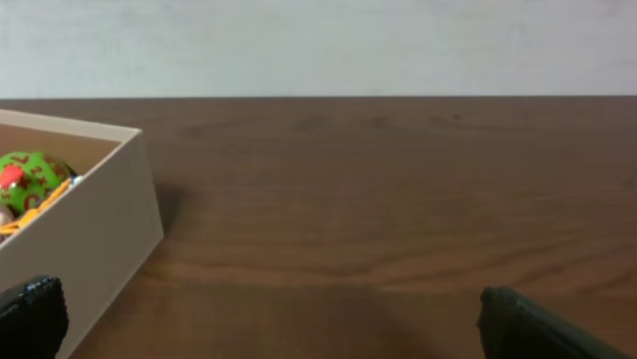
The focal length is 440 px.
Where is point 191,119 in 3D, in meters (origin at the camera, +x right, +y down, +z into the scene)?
(-0.165, -0.078, 0.556)

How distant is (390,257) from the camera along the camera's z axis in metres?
0.357

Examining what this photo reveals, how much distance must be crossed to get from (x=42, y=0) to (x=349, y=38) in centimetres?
40.7

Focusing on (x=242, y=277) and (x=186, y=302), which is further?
(x=242, y=277)

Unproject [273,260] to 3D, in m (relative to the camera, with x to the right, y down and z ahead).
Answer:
(-0.036, 0.063, 0.350)

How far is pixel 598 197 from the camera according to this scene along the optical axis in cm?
43.2

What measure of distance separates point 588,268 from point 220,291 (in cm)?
27.3

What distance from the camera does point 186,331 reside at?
0.293m

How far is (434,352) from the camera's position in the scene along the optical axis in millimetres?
288

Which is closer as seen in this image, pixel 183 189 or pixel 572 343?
pixel 572 343

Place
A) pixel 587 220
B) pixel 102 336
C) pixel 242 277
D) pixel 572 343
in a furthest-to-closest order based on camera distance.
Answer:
pixel 587 220
pixel 242 277
pixel 102 336
pixel 572 343

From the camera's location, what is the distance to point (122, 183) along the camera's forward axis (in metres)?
0.300

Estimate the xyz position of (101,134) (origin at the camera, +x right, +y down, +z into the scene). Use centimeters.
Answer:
(-16.5, -3.4, 31.9)

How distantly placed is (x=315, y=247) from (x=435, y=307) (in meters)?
0.099

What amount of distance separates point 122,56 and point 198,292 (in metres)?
0.402

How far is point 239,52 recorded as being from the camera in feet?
1.913

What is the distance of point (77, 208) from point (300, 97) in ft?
1.324

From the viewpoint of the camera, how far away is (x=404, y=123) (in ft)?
1.809

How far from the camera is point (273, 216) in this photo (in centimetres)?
39.6

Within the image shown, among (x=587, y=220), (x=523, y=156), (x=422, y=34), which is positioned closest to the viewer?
(x=587, y=220)

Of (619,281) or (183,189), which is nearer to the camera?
(619,281)

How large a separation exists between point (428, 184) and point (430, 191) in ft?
0.042

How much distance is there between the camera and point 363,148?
0.501m
